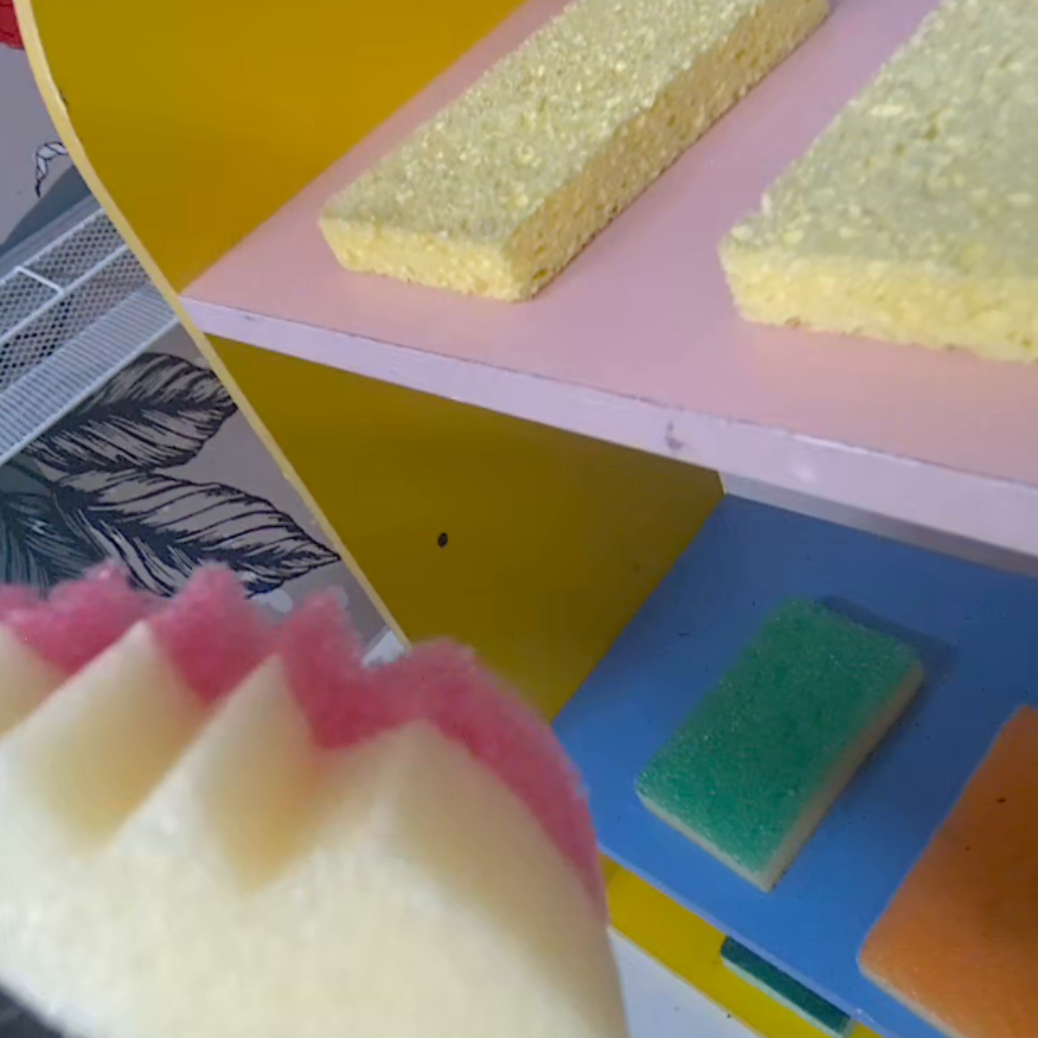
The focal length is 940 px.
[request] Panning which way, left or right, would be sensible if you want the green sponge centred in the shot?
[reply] right
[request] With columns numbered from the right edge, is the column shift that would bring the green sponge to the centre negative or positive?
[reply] positive
